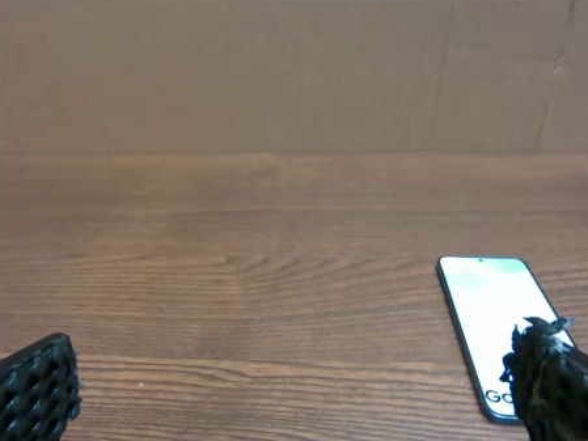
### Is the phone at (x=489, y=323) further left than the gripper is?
No

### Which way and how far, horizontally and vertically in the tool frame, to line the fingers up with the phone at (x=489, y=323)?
Move 0.153 metres right and 0.145 metres down.

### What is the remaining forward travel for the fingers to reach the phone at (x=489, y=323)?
0.173 metres ahead.

